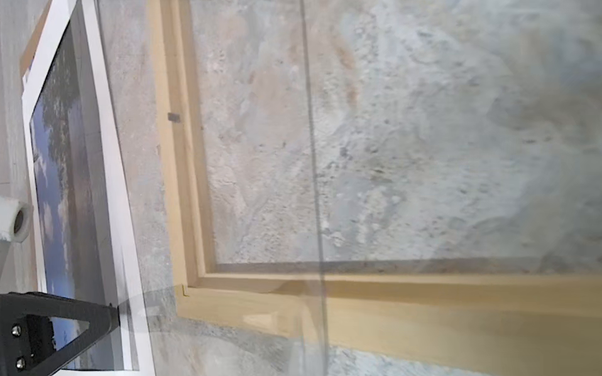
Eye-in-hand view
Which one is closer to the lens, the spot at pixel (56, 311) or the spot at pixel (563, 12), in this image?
The spot at pixel (563, 12)
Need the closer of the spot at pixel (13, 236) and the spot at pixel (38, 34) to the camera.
The spot at pixel (13, 236)
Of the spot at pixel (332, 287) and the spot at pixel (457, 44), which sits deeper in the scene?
The spot at pixel (332, 287)
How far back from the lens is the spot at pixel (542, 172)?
Around 0.121 m
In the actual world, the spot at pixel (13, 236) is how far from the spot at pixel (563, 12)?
Around 0.348 m
